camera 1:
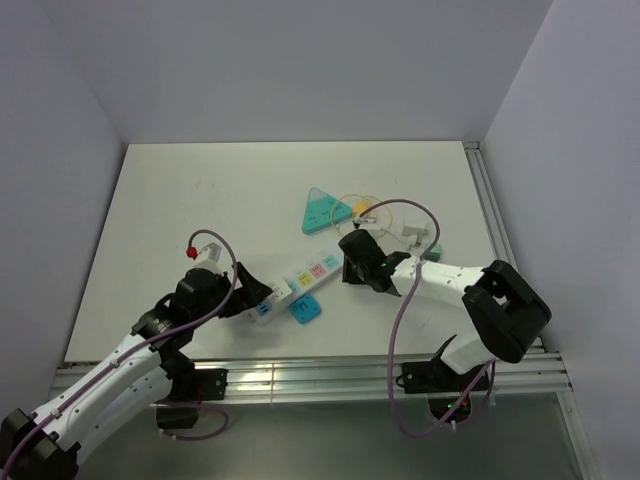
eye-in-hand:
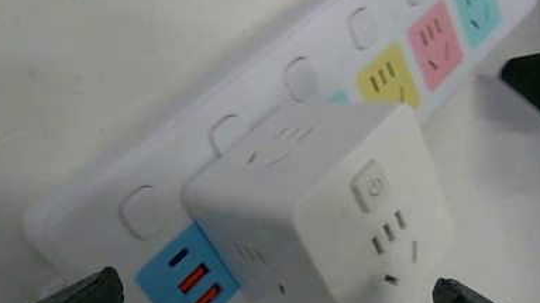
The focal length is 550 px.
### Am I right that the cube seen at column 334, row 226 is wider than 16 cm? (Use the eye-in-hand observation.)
no

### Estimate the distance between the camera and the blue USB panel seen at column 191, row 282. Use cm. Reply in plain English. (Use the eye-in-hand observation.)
It's 20.2 cm away.

